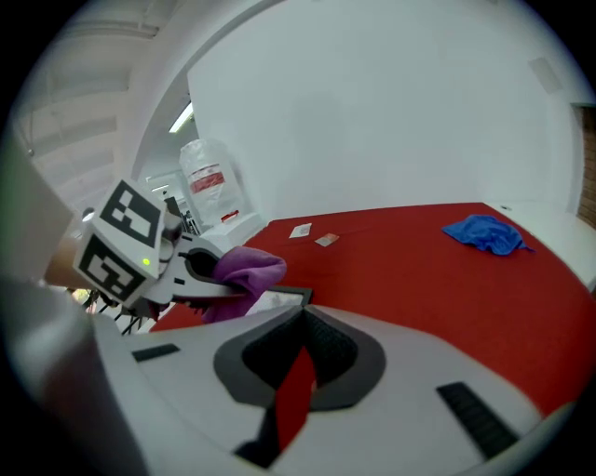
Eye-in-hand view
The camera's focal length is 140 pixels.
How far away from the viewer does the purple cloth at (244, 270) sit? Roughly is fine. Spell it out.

six inches

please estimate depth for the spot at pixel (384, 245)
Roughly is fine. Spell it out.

fifteen inches

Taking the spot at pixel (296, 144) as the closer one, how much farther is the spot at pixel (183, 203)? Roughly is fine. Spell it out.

one hundred twenty-one inches

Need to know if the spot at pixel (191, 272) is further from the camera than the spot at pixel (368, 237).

no

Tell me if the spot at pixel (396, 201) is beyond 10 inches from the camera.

yes

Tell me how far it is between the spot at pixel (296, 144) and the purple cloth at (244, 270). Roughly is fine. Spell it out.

twenty-seven inches

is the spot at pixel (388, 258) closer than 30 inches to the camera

yes

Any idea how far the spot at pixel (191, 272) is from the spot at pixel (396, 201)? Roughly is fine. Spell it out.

thirty inches

